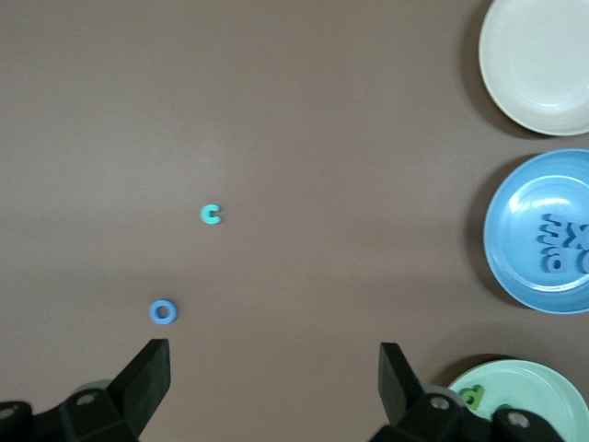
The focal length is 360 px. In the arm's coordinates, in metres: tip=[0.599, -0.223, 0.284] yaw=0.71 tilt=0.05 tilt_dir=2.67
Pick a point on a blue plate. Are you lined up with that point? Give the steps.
Blue plate: pixel (537, 230)
Spot straight below the gripper: (294, 263)
Gap right in the picture ≈ 0.305 m
Gap up in the picture ≈ 0.036 m
Picture right, in the arm's axes = (cos(yaw), sin(yaw)) = (cos(0.71), sin(0.71)) = (0.758, 0.652)
Picture up, in the arm's axes = (-sin(yaw), cos(yaw)) = (-0.652, 0.758)
Move = gap right * picture right + gap up * picture up = 0.305 * (0.758, 0.652) + 0.036 * (-0.652, 0.758) = (0.208, 0.226) m
New position = tip + move = (0.599, -0.223) + (0.208, 0.226) = (0.807, 0.003) m
Length of the move = sqrt(0.208^2 + 0.226^2) = 0.307 m
Lined up (within 0.02 m)? 0.307 >= 0.02, so no
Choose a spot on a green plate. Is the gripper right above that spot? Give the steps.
Green plate: pixel (528, 386)
Spot straight below the gripper: (294, 263)
Gap right in the picture ≈ 0.298 m
Gap up in the picture ≈ -0.164 m
Picture right, in the arm's axes = (cos(yaw), sin(yaw)) = (cos(0.71), sin(0.71)) = (0.758, 0.652)
Picture up, in the arm's axes = (-sin(yaw), cos(yaw)) = (-0.652, 0.758)
Move = gap right * picture right + gap up * picture up = 0.298 * (0.758, 0.652) + (-0.164) * (-0.652, 0.758) = (0.333, 0.070) m
New position = tip + move = (0.599, -0.223) + (0.333, 0.070) = (0.932, -0.153) m
Length of the move = sqrt(0.333^2 + 0.070^2) = 0.340 m
Lined up (within 0.02 m)? 0.340 >= 0.02, so no
